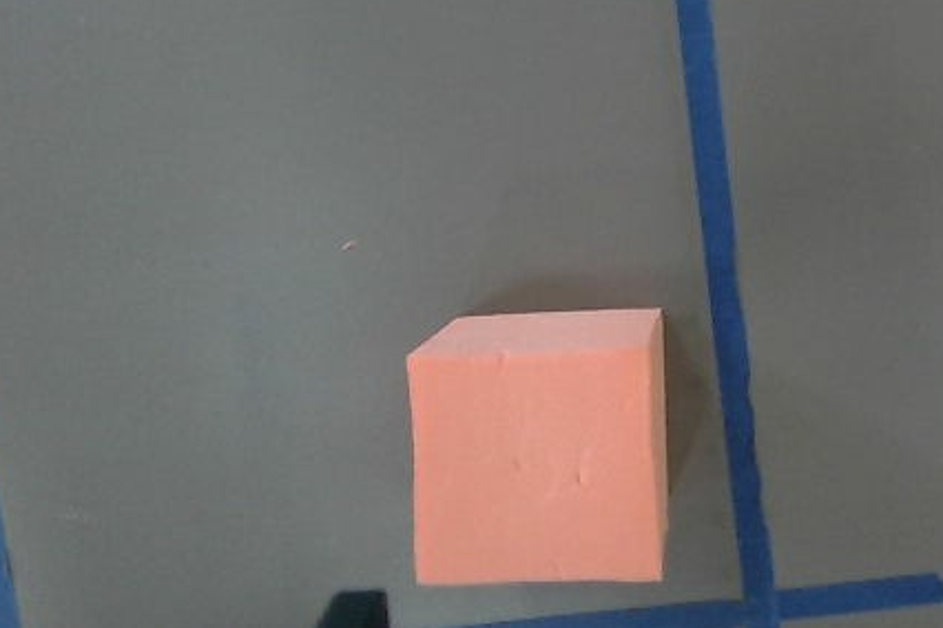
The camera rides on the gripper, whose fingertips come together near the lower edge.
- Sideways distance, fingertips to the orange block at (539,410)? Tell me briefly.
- 0.032 metres left, approximately.
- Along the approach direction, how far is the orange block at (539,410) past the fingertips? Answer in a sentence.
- The orange block at (539,410) is 0.089 metres ahead.
